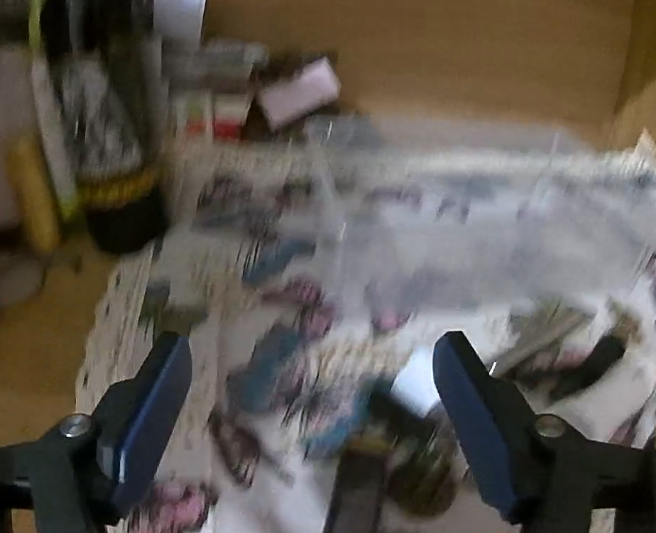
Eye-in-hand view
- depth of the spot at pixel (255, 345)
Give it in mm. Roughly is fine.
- Close to 244 millimeters.
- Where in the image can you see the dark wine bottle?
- (108, 101)
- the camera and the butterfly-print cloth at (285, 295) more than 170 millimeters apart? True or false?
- True
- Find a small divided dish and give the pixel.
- This image doesn't seem to have a small divided dish in it.
